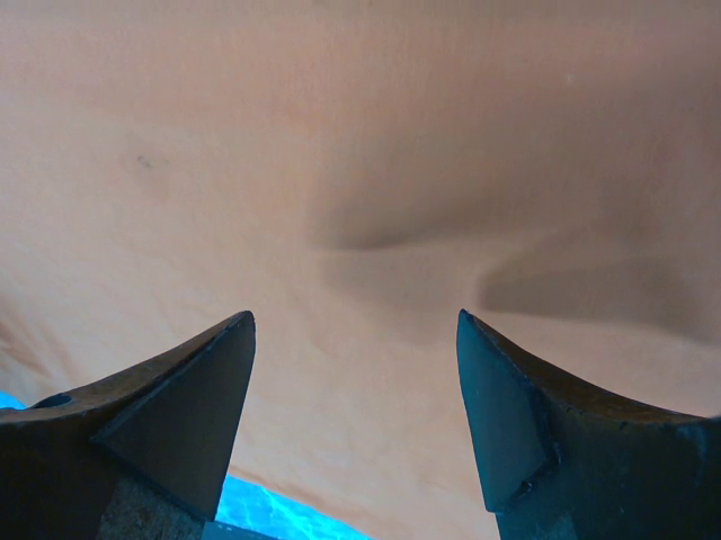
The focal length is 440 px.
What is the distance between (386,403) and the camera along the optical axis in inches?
8.24

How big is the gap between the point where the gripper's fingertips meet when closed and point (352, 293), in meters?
0.03

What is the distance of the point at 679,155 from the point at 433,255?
0.07m

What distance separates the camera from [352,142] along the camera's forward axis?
0.14 meters

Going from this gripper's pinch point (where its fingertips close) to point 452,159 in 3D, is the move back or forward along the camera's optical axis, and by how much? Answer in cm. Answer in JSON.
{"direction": "back", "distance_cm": 1.9}

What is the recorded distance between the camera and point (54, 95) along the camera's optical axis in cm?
17.3

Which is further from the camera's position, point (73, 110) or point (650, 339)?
point (73, 110)

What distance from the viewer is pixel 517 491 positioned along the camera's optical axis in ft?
0.29

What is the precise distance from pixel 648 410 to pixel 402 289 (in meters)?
0.10

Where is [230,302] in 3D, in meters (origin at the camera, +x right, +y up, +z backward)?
(-0.065, -0.016, -0.208)

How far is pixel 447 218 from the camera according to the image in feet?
0.47

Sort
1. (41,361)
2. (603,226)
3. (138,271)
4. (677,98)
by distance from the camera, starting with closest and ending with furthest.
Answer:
(677,98) < (603,226) < (138,271) < (41,361)

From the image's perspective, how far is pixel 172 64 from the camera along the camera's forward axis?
146mm

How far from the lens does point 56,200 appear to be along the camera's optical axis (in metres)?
0.21

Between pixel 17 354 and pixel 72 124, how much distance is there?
0.27 m

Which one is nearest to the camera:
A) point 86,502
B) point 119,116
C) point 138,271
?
point 86,502

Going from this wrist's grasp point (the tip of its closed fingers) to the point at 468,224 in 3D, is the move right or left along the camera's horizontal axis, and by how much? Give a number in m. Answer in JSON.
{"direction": "right", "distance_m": 0.037}

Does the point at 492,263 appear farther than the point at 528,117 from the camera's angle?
Yes

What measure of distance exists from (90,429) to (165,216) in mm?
143

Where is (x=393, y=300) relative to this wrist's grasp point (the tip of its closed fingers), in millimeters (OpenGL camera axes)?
(15, 6, -21)

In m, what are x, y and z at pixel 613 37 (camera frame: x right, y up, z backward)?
(0.056, 0.053, -0.100)

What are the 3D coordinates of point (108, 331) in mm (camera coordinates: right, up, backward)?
(-160, -39, -270)

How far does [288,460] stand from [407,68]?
248 millimetres

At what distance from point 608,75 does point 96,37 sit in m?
0.16

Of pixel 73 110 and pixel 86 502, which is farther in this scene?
pixel 73 110

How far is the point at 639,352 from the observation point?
0.14 metres

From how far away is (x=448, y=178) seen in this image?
0.13 metres
